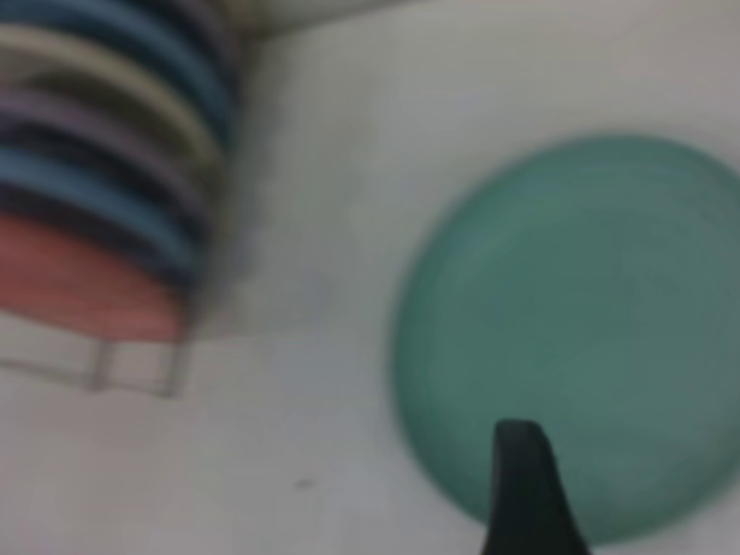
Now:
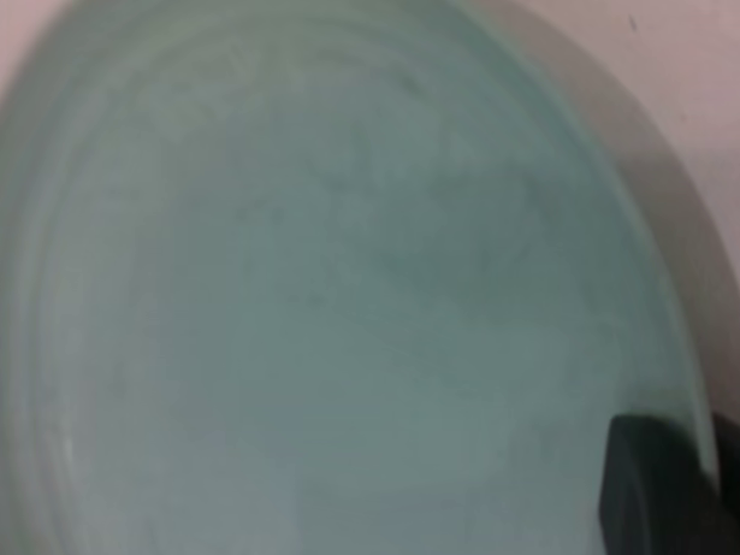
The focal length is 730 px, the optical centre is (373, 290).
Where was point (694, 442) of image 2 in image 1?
on the gripper
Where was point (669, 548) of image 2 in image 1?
on the gripper
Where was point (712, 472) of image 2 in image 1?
on the gripper
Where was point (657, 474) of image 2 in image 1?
on the gripper
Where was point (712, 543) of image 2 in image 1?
on the gripper
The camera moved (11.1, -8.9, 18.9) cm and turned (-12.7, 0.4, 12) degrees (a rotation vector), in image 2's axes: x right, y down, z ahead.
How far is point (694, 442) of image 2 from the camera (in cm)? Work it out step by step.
Match in image 1: it moves with the camera, so can't triangulate
Depth by eye ≈ 11.4 cm
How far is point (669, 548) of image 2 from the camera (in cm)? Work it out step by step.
Match in image 1: it moves with the camera, so can't triangulate
Depth by eye ≈ 8.8 cm
